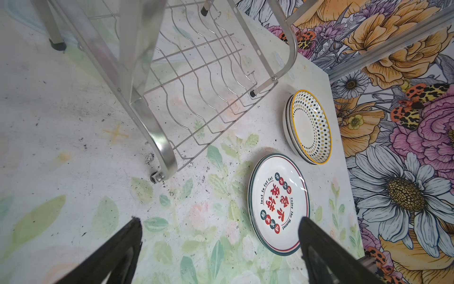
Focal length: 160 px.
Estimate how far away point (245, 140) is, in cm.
37.7
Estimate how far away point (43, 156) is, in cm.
19.2
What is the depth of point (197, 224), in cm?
27.2
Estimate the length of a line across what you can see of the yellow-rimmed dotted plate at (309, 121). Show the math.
Physical size ≈ 20.6 cm
Edges: (300, 90), (321, 163)
Size in pixels = sqrt((321 - 300)^2 + (163 - 90)^2) = 76 px
